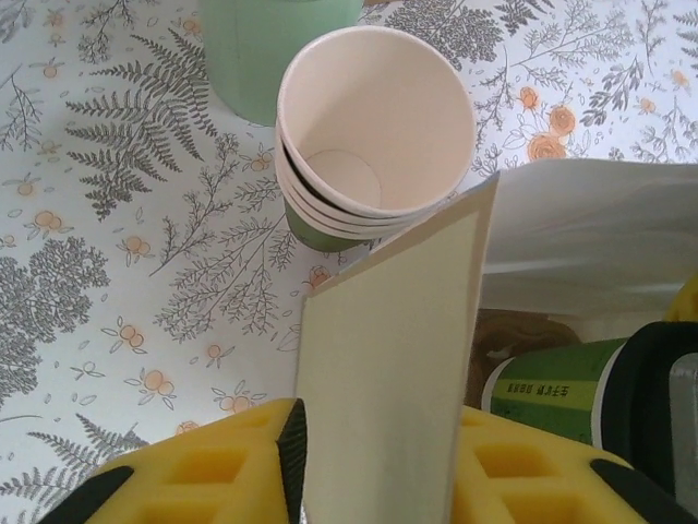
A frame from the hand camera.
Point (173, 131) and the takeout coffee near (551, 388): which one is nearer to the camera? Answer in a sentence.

For point (173, 131) versus the takeout coffee near (551, 388), closer to the camera is the takeout coffee near (551, 388).

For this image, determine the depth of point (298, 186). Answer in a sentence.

Seen from the camera, point (298, 186) lies at a depth of 7.5 inches.

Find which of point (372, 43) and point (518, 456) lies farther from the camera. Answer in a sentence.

Checking point (372, 43) against point (518, 456), the farther from the camera turns out to be point (372, 43).

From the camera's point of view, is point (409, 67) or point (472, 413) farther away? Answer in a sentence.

Between point (472, 413) and point (409, 67), the more distant from the lens is point (409, 67).

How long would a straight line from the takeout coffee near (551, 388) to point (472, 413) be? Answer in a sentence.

The actual distance between the takeout coffee near (551, 388) and point (472, 413) is close to 5.0 inches.

